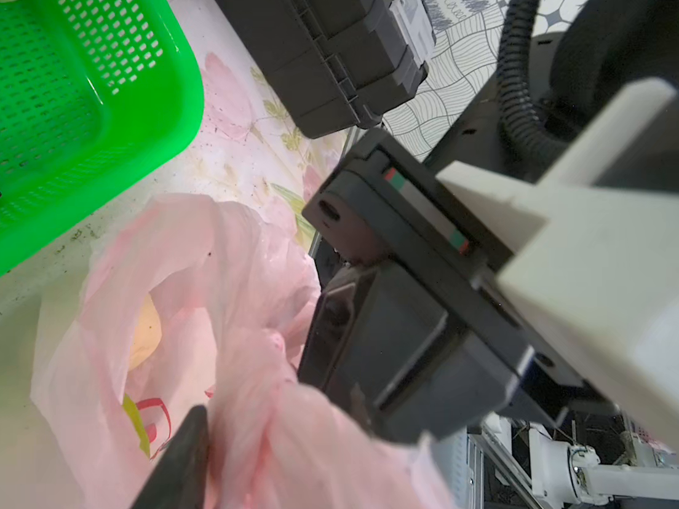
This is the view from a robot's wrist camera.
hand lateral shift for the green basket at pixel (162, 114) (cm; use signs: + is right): -10.0
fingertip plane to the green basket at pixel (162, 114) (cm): 27.1
